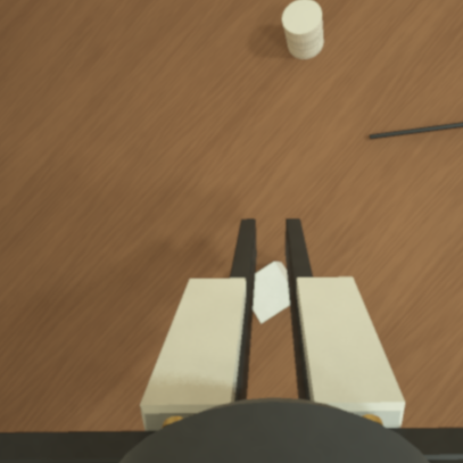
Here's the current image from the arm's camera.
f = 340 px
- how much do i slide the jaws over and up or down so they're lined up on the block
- Shift it 0.0 inches right and 1.6 inches down.
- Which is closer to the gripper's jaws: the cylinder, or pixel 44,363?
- The closer one is the cylinder.
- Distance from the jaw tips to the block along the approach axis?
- Roughly 0.4 inches ahead of the tips.
